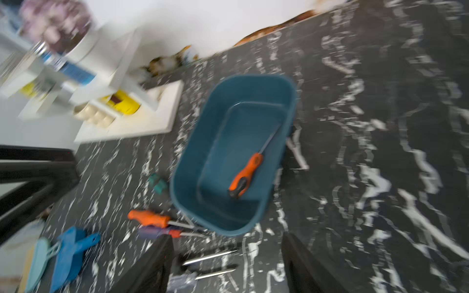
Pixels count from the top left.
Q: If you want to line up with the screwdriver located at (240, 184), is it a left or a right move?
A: right
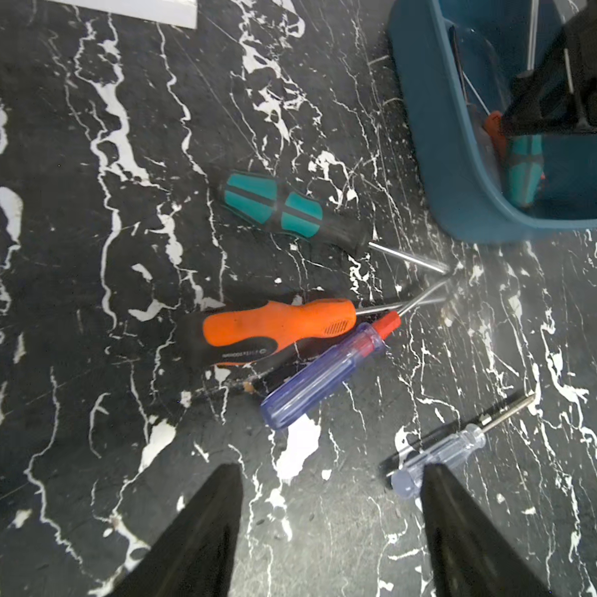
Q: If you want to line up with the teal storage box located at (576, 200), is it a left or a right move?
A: right
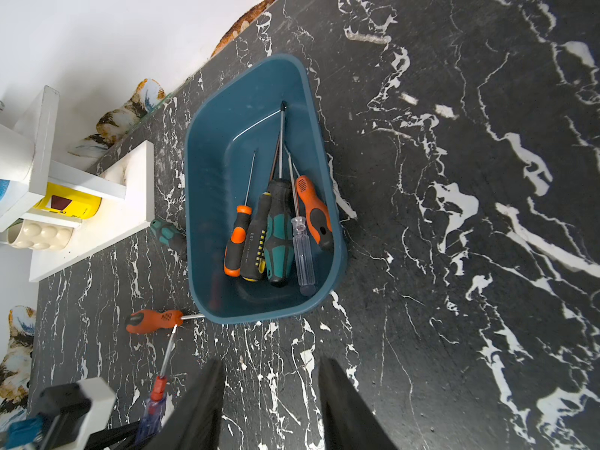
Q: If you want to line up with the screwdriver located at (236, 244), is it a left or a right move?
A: left
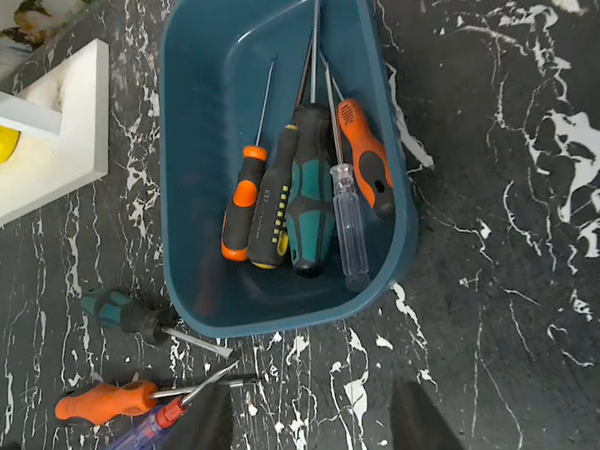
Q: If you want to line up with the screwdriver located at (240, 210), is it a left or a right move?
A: left
